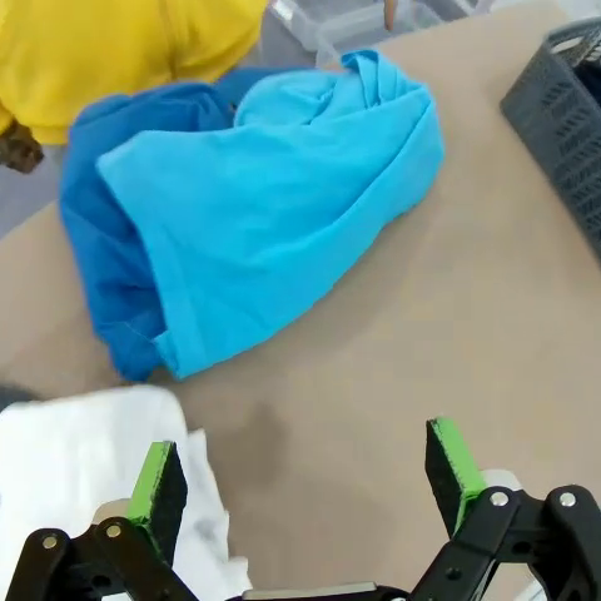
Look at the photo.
1. More than 30 cm wide: is that true of the blue fabric at pixel x=253, y=213? Return a boolean.
false
2. What distance is the blue fabric at pixel x=253, y=213 from the camera at?
31.1 cm
3. Tell me how far into the scene the basket at pixel x=595, y=174 sits, measured from the camera.
40.5 cm
